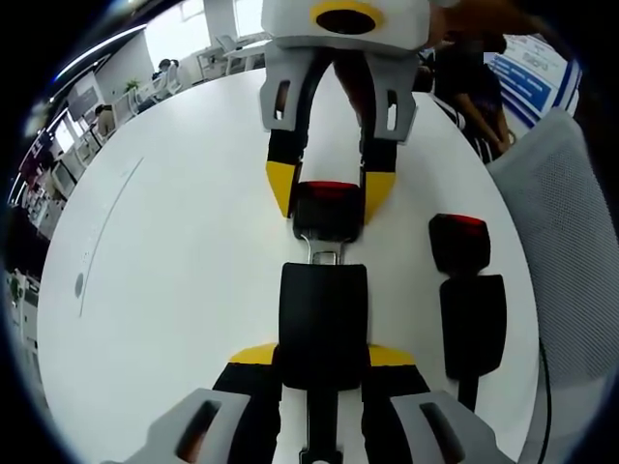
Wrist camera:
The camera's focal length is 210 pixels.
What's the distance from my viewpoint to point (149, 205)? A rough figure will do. That's 7 in.
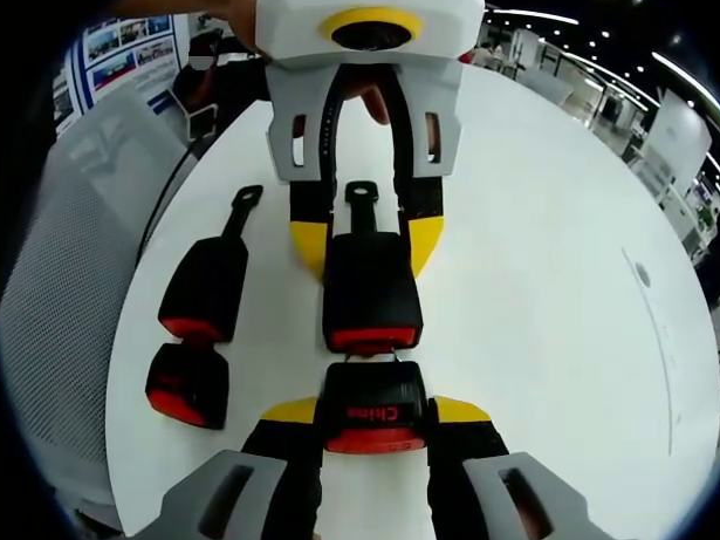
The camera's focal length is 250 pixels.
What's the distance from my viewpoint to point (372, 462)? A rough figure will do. That's 4 in.
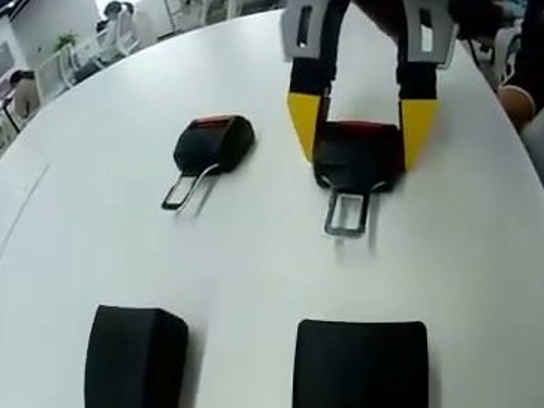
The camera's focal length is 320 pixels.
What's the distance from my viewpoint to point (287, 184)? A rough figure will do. That's 8 in.
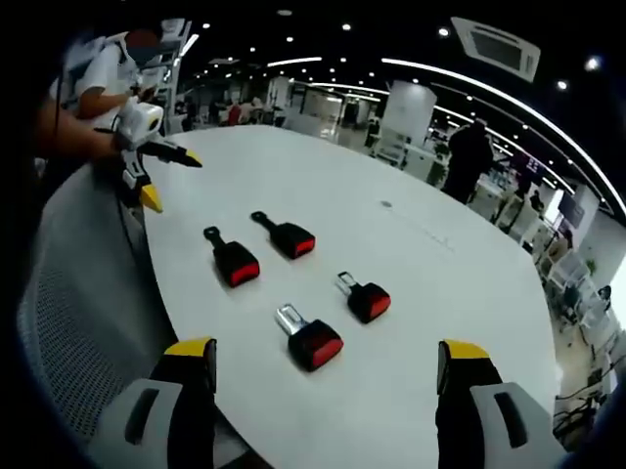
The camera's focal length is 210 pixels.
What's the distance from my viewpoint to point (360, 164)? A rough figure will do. That's 39 in.
